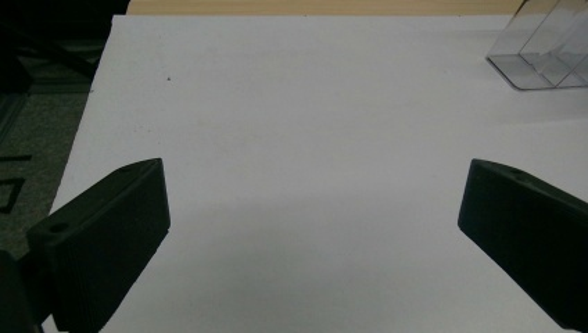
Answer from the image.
**Question:** Of the two, pixel <212, 237> and pixel <352, 122>, which is closest to the camera?
**Answer:** pixel <212, 237>

**Question:** Does the gap between the lens and pixel <39, 42> exceed 20 inches? Reply YES or NO.
**Answer:** YES

**Question:** Relative to the camera, is pixel <483, 32> farther off than pixel <369, 121>? Reply YES or NO.
**Answer:** YES

